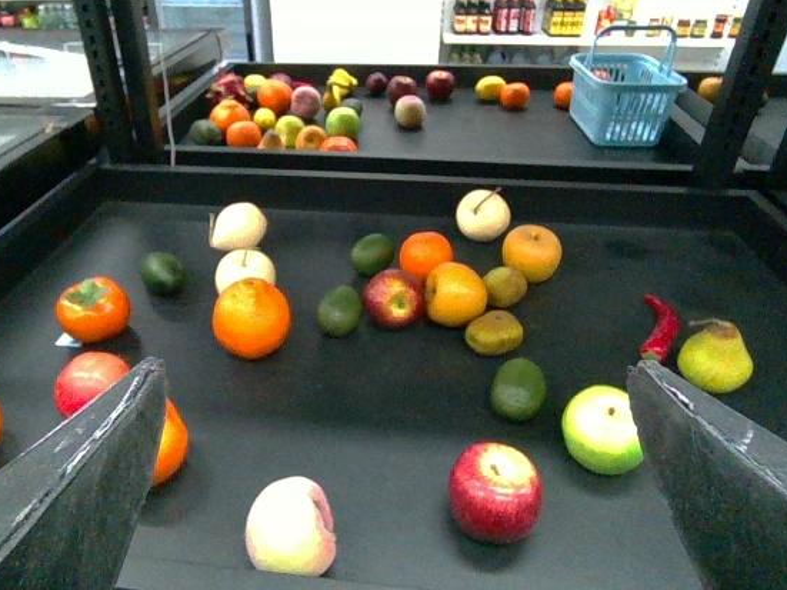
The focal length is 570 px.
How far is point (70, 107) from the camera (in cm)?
109.4
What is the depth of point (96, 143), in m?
1.086
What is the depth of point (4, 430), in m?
0.624
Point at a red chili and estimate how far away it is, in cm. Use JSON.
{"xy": [656, 346], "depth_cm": 73.4}
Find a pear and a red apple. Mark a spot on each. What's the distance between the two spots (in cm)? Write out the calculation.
Pear: pixel (713, 360), depth ≈ 67.1 cm
Red apple: pixel (494, 482), depth ≈ 49.5 cm
Offset across the image ≈ 31.5 cm
Depth offset = 67.1 − 49.5 = 17.6 cm
Straight-line distance = √(offset across the image² + depth offset²) = √(31.5² + 17.6²) = 36.1 cm
